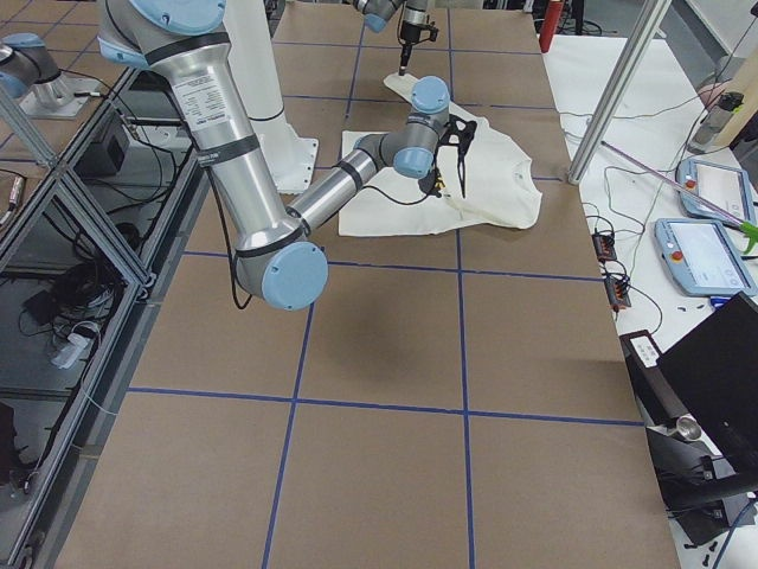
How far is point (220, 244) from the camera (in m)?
1.286
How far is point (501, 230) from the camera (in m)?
1.325
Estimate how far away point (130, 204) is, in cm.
237.8
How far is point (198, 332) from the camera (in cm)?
112.3
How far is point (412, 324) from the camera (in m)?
1.140
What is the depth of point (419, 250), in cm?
128.0
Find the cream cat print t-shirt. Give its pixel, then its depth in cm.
(501, 187), 143.6 cm
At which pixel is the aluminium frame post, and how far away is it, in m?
(649, 19), 1.020 m
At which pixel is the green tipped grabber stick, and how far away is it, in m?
(750, 230), 1.347 m
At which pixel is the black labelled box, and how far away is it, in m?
(660, 398), 1.073 m
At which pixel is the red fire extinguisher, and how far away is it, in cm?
(551, 20), 200.3 cm
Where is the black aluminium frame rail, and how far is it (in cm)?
(169, 186), 244.5 cm
